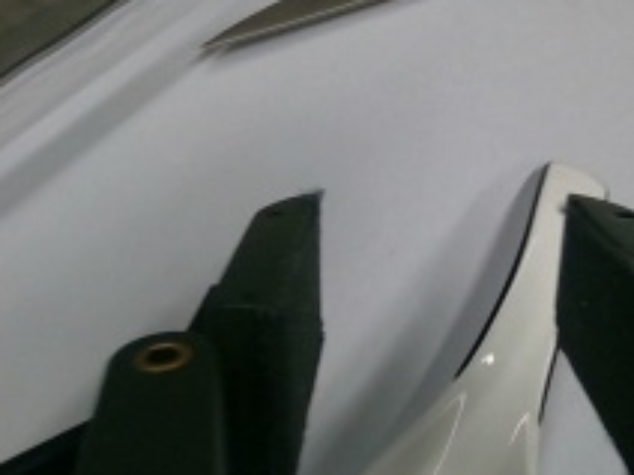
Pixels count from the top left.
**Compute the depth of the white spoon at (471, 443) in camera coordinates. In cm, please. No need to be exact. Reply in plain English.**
In this image, the depth of the white spoon at (471, 443) is roughly 13 cm.

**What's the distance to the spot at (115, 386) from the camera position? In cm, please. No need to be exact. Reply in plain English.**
The spot at (115, 386) appears at a camera distance of 7 cm.

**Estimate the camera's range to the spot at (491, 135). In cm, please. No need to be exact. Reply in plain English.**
Measured from the camera, the spot at (491, 135) is 17 cm away.

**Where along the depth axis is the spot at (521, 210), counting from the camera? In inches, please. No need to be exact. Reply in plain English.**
Looking through the camera, the spot at (521, 210) is about 6 in away.

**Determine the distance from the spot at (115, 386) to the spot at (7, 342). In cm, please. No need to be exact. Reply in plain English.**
A straight line from the spot at (115, 386) to the spot at (7, 342) would be 9 cm long.

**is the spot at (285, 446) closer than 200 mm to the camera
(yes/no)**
Yes.

